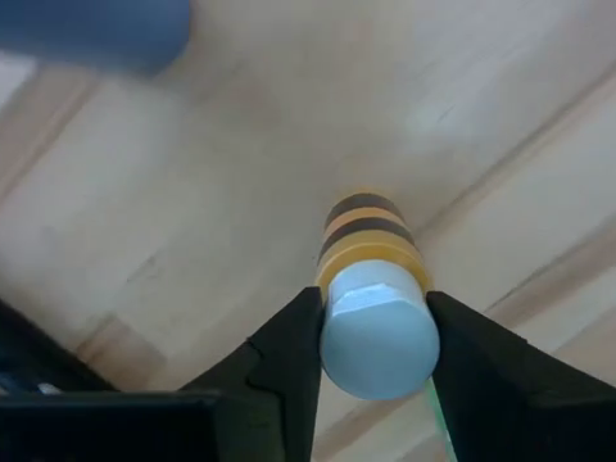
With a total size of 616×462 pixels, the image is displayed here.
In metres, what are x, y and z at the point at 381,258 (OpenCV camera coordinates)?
(0.020, 0.007, 0.110)

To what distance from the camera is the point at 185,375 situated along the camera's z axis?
0.222m

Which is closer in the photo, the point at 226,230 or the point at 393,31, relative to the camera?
the point at 393,31

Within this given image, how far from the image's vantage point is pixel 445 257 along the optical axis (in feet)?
0.646

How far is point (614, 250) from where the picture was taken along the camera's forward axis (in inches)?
7.54

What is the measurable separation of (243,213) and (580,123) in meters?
0.157

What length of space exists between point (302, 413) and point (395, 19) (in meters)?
0.156

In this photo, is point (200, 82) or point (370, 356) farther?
point (200, 82)

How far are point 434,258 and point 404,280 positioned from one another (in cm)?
10.7

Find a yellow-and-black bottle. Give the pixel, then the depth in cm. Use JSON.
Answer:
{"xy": [367, 250], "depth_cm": 11.1}

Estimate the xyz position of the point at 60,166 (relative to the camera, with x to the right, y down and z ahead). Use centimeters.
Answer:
(-11.0, -2.9, 19.3)

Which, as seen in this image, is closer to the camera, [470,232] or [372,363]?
[372,363]

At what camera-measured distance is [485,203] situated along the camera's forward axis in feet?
0.617

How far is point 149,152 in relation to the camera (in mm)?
189

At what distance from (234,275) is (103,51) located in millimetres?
110

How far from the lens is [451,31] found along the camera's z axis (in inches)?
6.63

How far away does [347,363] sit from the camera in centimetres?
9.0

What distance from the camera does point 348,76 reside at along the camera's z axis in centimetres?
17.6
